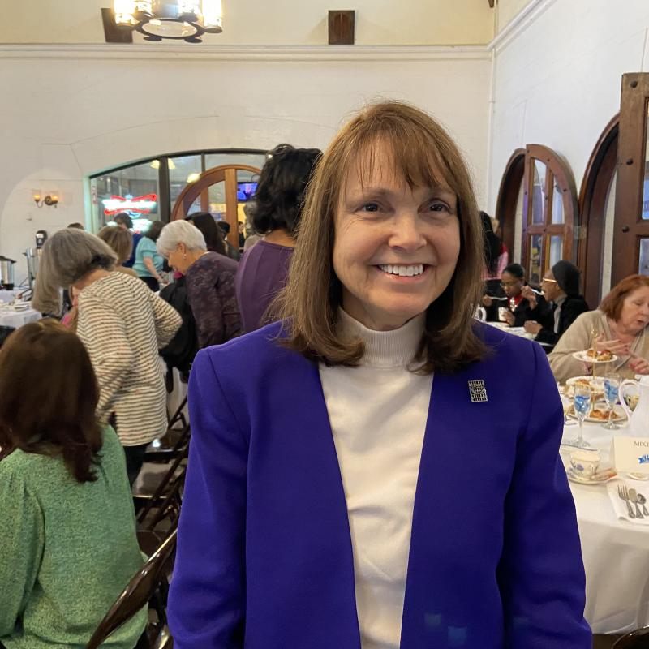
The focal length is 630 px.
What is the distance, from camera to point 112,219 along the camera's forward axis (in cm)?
951

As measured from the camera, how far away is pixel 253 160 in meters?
9.24

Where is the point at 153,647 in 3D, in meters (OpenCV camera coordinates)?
(-0.44, 0.84, 1.65)

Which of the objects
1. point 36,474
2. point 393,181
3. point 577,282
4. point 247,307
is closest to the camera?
point 393,181

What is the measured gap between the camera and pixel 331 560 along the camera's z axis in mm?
880

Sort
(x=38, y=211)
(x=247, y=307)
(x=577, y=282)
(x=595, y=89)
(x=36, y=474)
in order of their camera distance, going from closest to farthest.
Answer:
(x=36, y=474), (x=247, y=307), (x=577, y=282), (x=595, y=89), (x=38, y=211)

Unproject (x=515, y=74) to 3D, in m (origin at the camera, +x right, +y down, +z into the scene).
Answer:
(2.15, -2.81, 7.12)

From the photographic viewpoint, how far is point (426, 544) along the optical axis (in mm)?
879

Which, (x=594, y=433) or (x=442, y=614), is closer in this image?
(x=442, y=614)

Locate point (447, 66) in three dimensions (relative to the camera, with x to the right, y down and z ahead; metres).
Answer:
(1.60, -3.36, 8.24)

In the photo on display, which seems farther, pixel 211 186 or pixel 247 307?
pixel 211 186

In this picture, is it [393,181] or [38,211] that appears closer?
[393,181]

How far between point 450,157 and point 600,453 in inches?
58.6

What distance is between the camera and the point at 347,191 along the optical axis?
0.89m

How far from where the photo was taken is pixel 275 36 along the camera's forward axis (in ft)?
27.6

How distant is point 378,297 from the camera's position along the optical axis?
35.2 inches

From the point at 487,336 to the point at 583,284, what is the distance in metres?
4.53

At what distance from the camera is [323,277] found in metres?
0.96

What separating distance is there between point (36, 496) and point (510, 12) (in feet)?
24.8

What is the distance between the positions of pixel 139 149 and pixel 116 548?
8018 mm

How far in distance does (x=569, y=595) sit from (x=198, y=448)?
587 millimetres

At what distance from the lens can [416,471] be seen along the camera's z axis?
929mm

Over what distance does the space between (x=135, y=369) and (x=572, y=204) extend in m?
4.02
